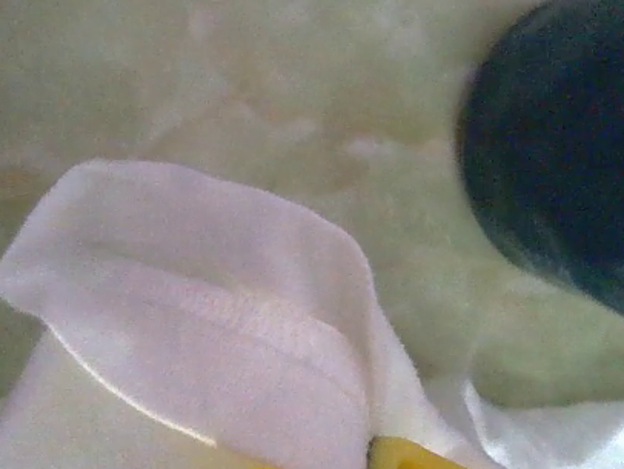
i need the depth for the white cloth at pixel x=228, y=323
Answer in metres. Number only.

0.101

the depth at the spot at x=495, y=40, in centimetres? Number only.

16.5

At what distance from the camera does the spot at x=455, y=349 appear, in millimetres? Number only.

179

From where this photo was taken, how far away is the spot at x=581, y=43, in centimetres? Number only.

12.6

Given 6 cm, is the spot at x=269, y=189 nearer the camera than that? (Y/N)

N

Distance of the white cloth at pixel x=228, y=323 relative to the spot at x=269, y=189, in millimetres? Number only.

55

